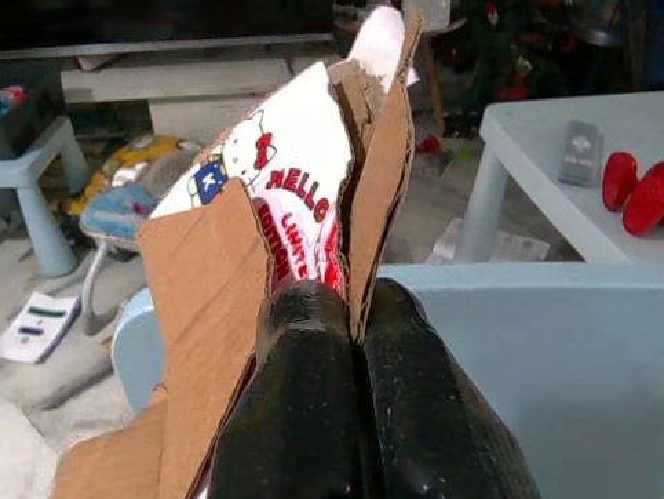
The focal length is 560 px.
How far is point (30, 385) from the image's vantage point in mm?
1013

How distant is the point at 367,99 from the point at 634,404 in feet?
1.002

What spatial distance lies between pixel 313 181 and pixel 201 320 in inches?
2.13

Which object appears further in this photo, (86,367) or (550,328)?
(86,367)

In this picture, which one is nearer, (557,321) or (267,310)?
(267,310)

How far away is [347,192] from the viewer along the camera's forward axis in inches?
5.28

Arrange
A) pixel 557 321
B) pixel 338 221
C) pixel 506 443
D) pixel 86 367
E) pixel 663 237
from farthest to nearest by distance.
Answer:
1. pixel 86 367
2. pixel 663 237
3. pixel 557 321
4. pixel 338 221
5. pixel 506 443

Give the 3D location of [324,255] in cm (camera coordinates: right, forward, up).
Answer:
(-0.2, 12.6, -0.1)

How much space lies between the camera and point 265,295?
140 mm

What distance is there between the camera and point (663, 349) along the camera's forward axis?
0.332 m

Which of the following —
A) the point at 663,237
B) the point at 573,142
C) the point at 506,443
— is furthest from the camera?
the point at 573,142

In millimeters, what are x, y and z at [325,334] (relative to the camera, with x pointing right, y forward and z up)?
(-1, 72, -11)

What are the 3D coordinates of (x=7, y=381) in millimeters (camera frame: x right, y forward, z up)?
(-617, 1018, -250)

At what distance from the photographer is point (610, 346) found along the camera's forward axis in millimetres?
328

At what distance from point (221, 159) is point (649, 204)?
583 millimetres

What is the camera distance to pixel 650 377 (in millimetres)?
343

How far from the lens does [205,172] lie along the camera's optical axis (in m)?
0.184

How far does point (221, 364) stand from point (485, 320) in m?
0.201

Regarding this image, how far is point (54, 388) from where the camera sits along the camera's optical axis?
3.307 ft

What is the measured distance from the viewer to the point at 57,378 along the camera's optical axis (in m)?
1.026

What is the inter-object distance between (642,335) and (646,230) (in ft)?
1.196

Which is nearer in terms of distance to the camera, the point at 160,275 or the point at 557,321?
the point at 160,275

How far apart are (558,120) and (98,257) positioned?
2.661 feet
